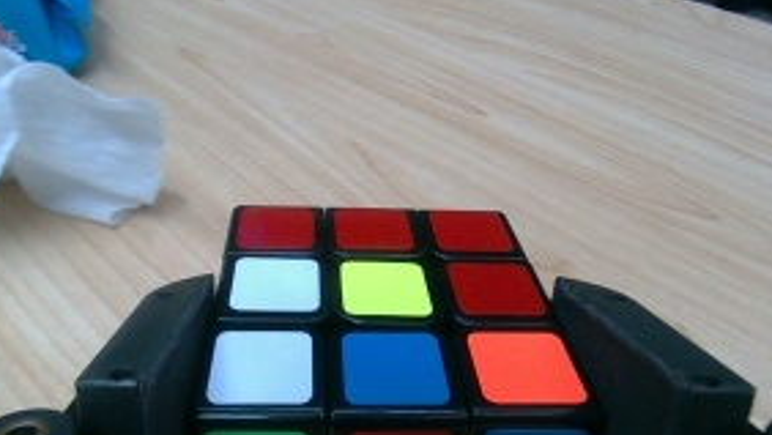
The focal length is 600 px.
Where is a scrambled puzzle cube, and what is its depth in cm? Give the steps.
Position in the image: (398, 411)
Opposite edges: (198, 407), (595, 415)
Apparent size = √((595 − 198)² + (415 − 407)²) = 397 px
True size ≈ 4.9 cm
Depth = focal length × true size / apparent size = 600 × 4.9 / 397 = 7.4 cm
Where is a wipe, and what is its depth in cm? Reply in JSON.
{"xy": [23, 121], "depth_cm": 17.6}
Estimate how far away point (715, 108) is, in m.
0.262
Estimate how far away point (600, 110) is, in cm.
25.9
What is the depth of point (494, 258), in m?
0.095
